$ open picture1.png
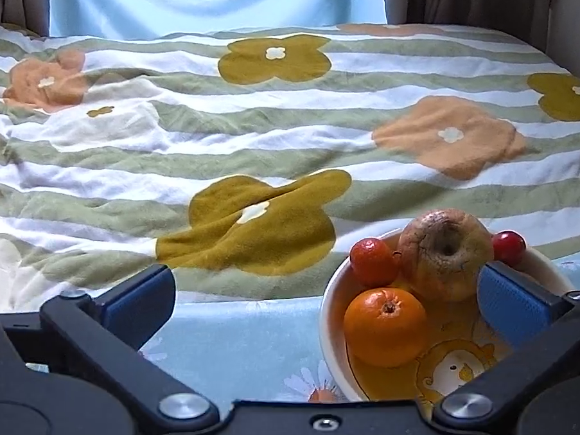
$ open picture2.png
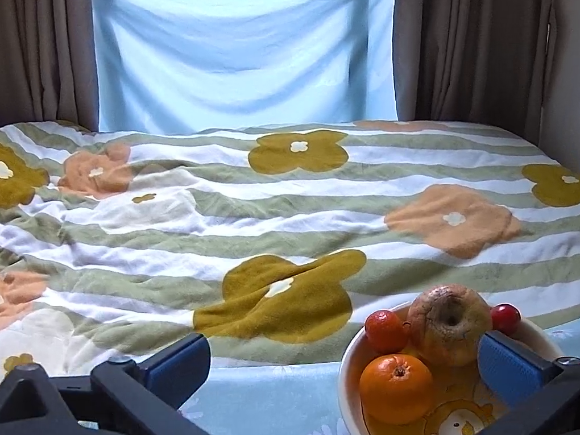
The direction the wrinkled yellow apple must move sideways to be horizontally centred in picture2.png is left.
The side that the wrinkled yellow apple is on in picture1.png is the right.
